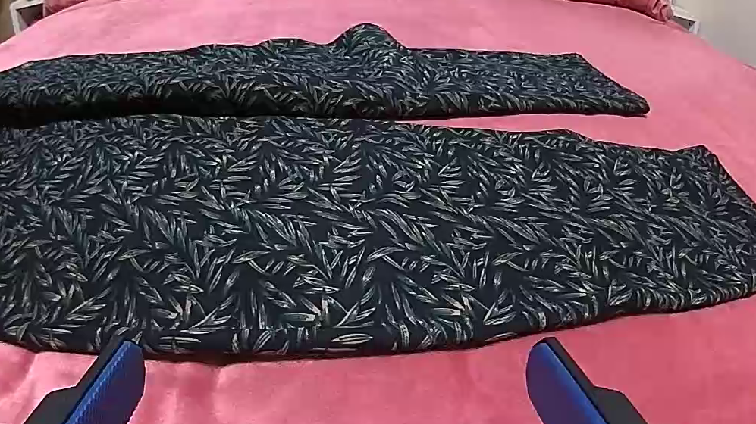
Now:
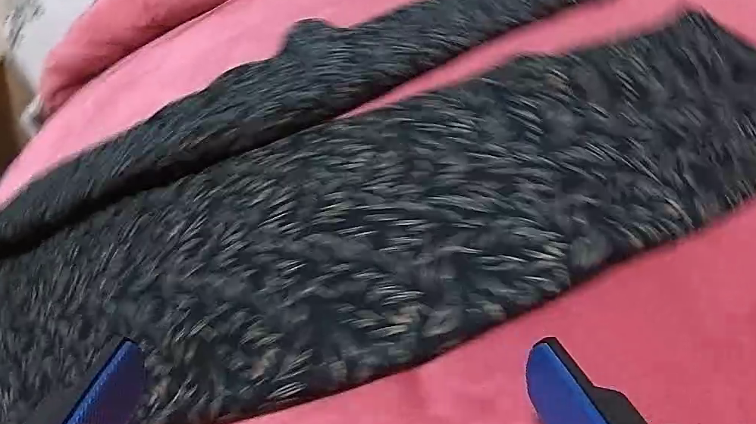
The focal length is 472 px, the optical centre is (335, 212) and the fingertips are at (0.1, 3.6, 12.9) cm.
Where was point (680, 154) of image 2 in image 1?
[680, 252]
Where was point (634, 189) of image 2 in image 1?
[645, 264]
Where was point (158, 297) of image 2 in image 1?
[195, 218]
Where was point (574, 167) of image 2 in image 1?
[602, 231]
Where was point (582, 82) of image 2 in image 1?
[615, 172]
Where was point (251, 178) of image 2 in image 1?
[307, 141]
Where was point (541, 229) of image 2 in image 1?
[576, 269]
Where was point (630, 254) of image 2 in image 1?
[636, 310]
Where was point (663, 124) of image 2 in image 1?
[671, 226]
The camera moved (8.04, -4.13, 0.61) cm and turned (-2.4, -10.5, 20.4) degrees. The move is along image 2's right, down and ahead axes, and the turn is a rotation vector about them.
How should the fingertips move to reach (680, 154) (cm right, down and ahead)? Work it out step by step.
Match in image 1: (680, 252)
Lens distortion: too large to triangulate
Depth ≈ 19.5 cm
Right of the camera ≈ 17.9 cm
Down from the camera ≈ -3.0 cm
Offset = (right, down, depth) - fingertips = (17.9, -3.0, 19.5) - (0.1, 3.6, 12.9) = (17.8, -6.6, 6.6) cm
Between the fingers? no
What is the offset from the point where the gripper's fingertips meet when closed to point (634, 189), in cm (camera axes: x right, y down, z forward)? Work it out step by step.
Match in image 1: (645, 264)
Lens distortion: too large to triangulate
Depth ≈ 19.4 cm
Right of the camera ≈ 14.4 cm
Down from the camera ≈ -1.1 cm
Offset = (right, down, depth) - fingertips = (14.4, -1.1, 19.4) - (0.1, 3.6, 12.9) = (14.3, -4.7, 6.5) cm
Between the fingers? no
